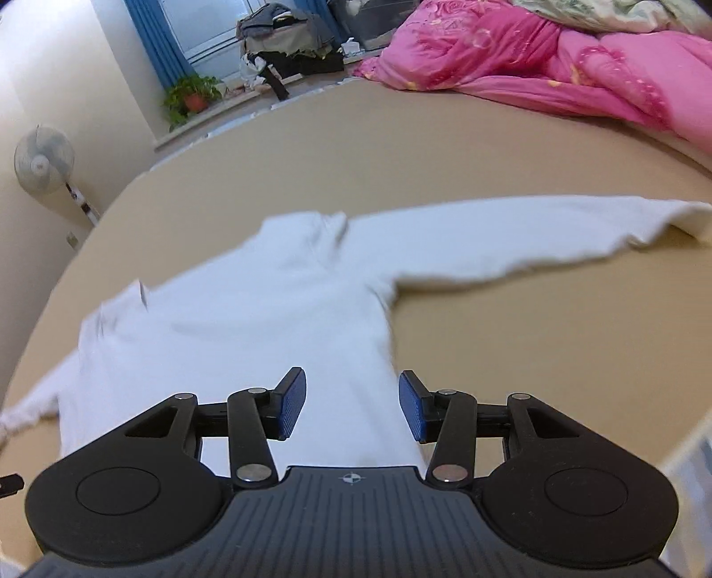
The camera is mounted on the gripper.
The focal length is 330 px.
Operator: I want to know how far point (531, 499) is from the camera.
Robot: Estimated at 1.8 in.
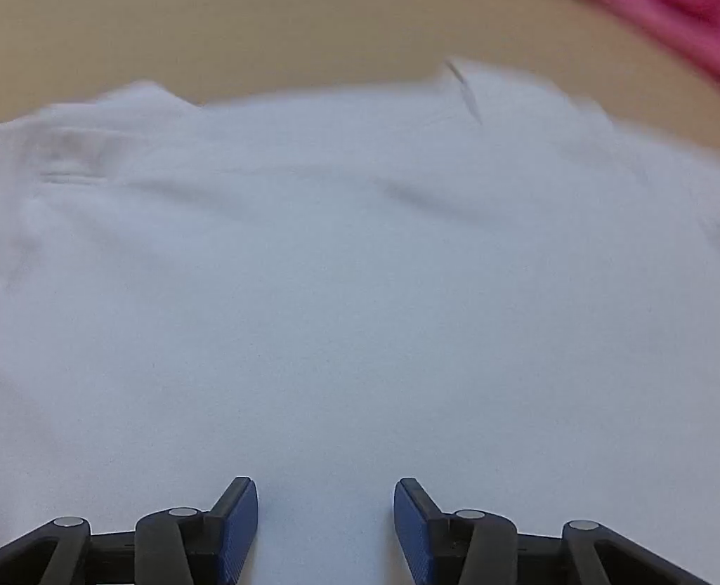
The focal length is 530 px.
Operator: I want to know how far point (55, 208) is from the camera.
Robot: Estimated at 8.9 in.
